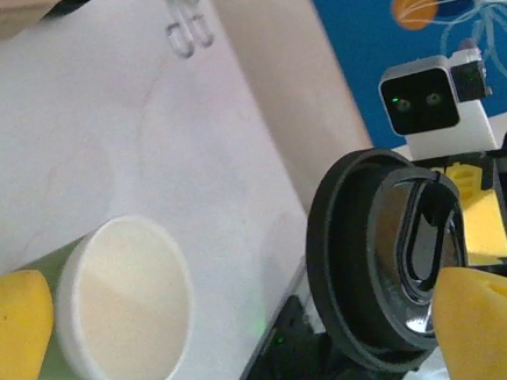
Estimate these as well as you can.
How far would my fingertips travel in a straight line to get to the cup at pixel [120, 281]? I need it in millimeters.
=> That's about 170 millimeters.
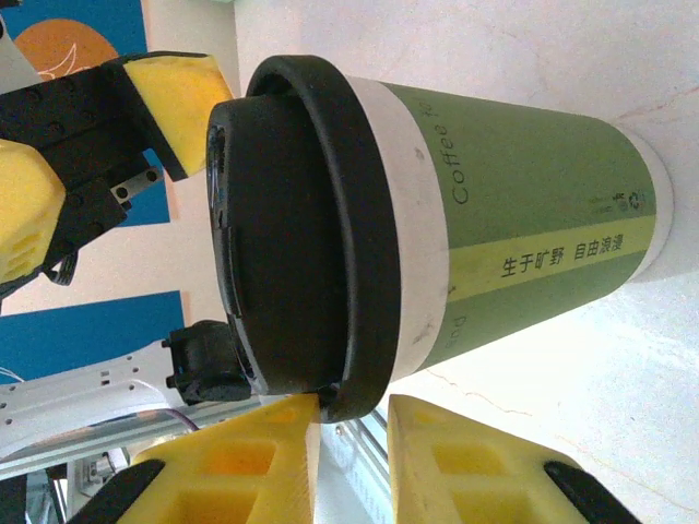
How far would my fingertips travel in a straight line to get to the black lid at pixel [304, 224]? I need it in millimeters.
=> That's about 45 millimeters.
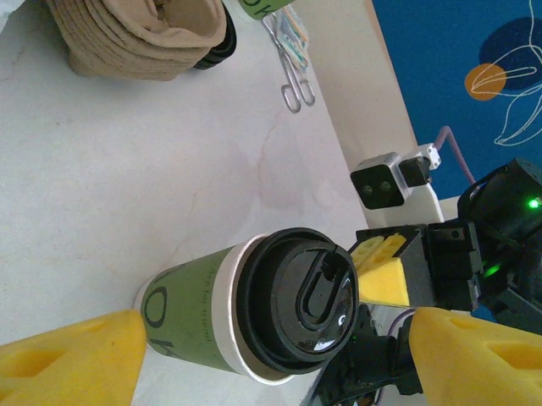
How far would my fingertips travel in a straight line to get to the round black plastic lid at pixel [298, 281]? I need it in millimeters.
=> That's about 92 millimeters.
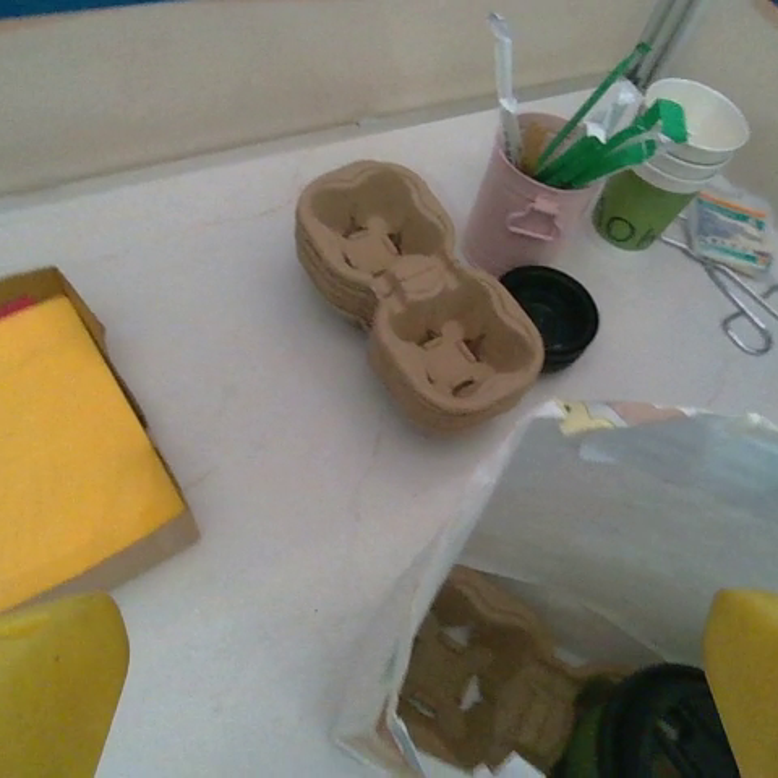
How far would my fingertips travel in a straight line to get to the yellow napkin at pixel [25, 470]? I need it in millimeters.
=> That's about 387 millimeters.
